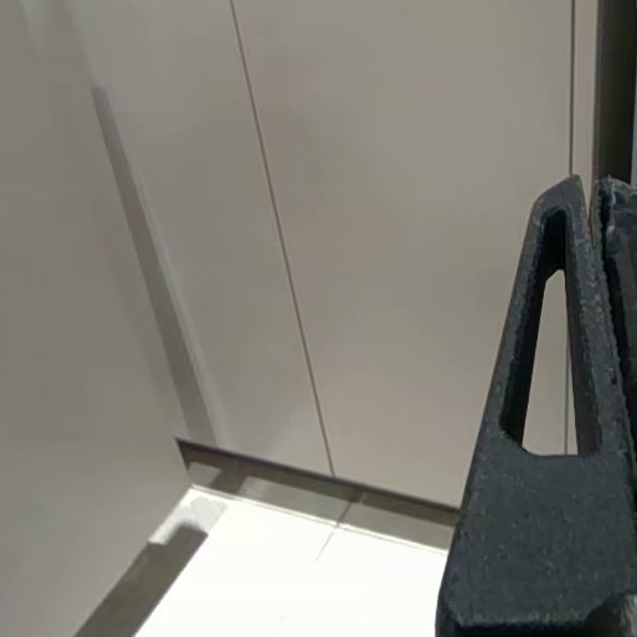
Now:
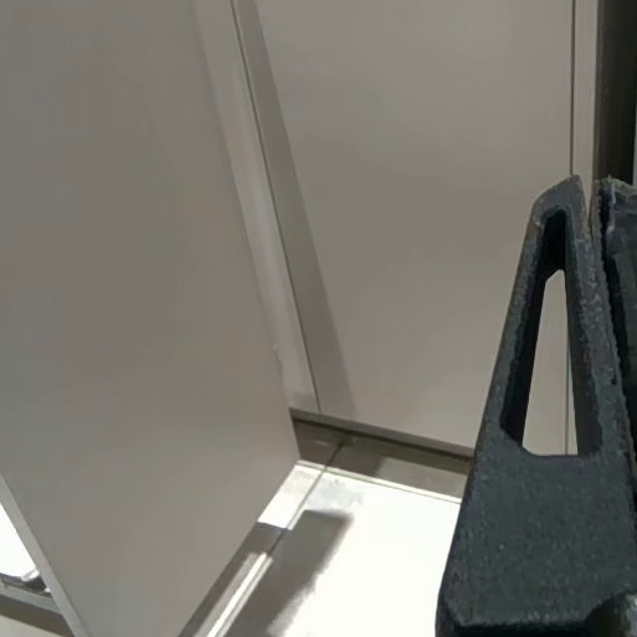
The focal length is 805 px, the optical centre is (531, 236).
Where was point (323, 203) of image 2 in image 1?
[338, 295]
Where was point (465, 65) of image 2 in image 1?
[471, 184]
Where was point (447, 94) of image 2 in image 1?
[455, 208]
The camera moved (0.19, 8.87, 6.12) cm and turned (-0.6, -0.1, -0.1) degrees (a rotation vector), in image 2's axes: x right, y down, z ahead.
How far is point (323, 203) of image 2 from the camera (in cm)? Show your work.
Match in image 1: (338, 295)
Lens distortion: small
Corrected for the turn = (338, 295) rotated by (0.6, 0.1, 0.1) degrees = (340, 286)
Disparity in y = 286 − 203 = 83 px
Pixels from centre = 286 − 236 = 50 px
Depth = (focal length × move down − pixels from centre × move ahead) / disparity = (805 × 8.87 − 50 × 6.12) / 83 = (7140.35 − 306) / 83 = 6834.35 / 83 = 82.3 cm
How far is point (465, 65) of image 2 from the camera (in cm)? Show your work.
Match in image 1: (471, 184)
Lens distortion: small
Corrected for the turn = (471, 184) rotated by (0.6, 0.1, 0.1) degrees = (472, 175)
Disparity in y = 175 − 65 = 110 px
Pixels from centre = 175 − 236 = -61 px
Depth = (focal length × move down − pixels from centre × move ahead) / disparity = (805 × 8.87 − (-61) × 6.12) / 110 = (7140.35 − (-373.32)) / 110 = 7513.67 / 110 = 68.3 cm
